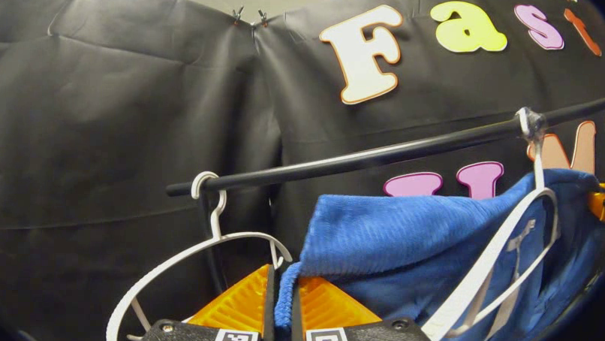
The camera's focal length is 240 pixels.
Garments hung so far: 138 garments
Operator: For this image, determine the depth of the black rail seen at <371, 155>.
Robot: 20.3 cm, roughly.
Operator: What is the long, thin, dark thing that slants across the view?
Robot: A clothes rail
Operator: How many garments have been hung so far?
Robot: So far, 138 garments have been hung.
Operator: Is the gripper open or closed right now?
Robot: The gripper is nearly closed, with its jaws pinching some fabric.
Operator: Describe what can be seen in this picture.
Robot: A gripper with orange fingers holds part of a blue garment near white hangers on a dark rail, in front of a black backdrop with colourful letters.
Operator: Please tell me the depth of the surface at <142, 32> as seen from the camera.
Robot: 38.5 cm from the camera.
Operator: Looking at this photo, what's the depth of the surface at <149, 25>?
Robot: Somewhere near 40.3 cm.
